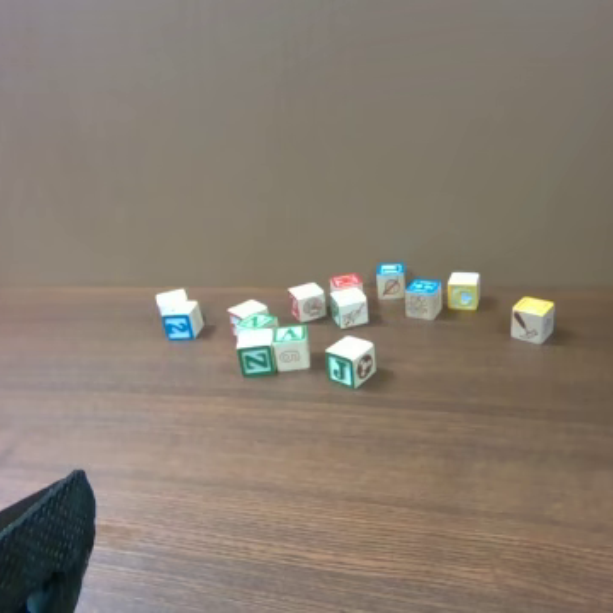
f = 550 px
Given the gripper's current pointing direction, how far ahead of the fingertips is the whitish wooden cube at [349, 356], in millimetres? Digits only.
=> 325
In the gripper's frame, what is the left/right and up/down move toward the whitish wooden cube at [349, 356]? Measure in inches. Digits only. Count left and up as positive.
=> [0.5, -6.2]
